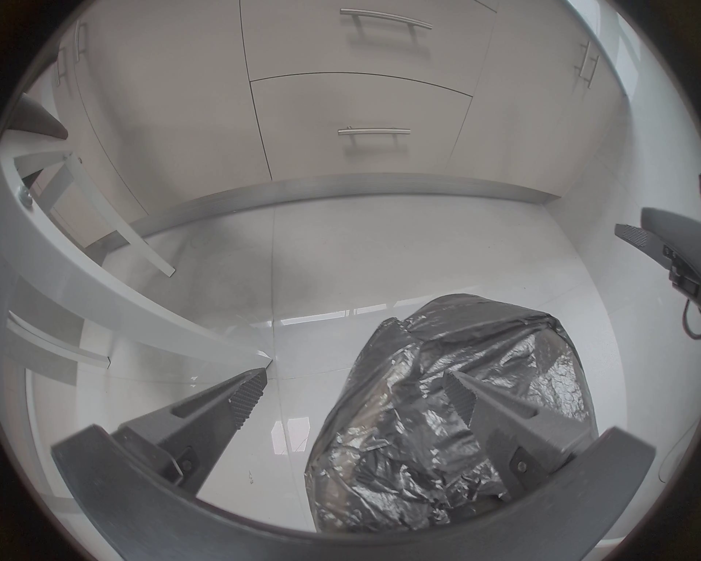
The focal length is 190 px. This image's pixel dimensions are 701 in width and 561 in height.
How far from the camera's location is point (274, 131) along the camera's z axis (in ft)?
0.984

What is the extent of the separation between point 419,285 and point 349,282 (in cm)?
15.8

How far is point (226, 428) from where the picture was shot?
5.6 cm

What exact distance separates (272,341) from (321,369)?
0.347ft

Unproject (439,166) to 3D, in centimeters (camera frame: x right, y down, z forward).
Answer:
(24.1, -31.0, 43.6)

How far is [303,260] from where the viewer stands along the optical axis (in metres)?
0.429

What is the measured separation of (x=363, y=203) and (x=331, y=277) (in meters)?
0.270

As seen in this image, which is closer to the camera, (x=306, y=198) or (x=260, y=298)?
(x=260, y=298)

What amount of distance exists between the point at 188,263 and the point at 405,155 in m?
0.624

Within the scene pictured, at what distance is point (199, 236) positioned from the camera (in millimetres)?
455

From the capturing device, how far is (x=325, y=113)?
29.0 centimetres

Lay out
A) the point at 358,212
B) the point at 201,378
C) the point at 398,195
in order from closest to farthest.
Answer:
the point at 201,378 → the point at 358,212 → the point at 398,195

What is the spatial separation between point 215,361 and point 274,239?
1.123 ft

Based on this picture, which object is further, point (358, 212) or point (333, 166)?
point (358, 212)

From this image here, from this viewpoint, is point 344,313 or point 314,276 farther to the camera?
point 314,276

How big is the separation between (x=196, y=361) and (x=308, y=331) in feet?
0.805

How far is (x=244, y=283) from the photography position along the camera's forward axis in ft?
1.283

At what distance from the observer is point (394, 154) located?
15.58 inches

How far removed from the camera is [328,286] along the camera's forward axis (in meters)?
0.399

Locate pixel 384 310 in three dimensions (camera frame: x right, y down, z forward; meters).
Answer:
(0.070, 0.061, 0.379)

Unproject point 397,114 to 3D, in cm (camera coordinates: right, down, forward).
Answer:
(9.8, -34.7, 30.8)

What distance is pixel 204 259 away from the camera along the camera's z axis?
0.417m

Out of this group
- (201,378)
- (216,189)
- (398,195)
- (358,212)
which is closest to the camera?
(201,378)
